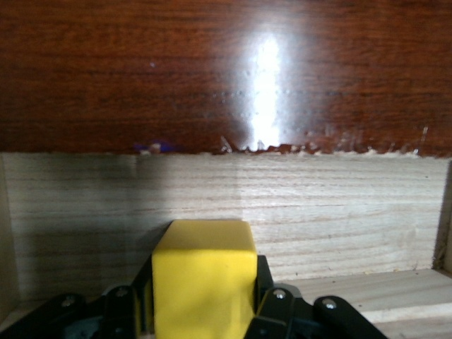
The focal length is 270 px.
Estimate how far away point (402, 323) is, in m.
0.164
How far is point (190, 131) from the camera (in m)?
0.081
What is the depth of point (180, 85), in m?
0.080
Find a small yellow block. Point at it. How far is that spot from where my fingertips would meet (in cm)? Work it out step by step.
Where the fingertips would meet: at (209, 270), depth ≈ 16.4 cm
Small yellow block: at (205, 259), depth ≈ 12.6 cm
Forward = object depth − fingertip depth = 12.6 − 16.4 = -3.8 cm
Right of the fingertips ≈ 0.0 cm
Down from the fingertips ≈ -1.9 cm
Total distance = √(forward² + right² + down²) = √((-3.8)² + 0.0² + (-1.9)²) = 4.2 cm
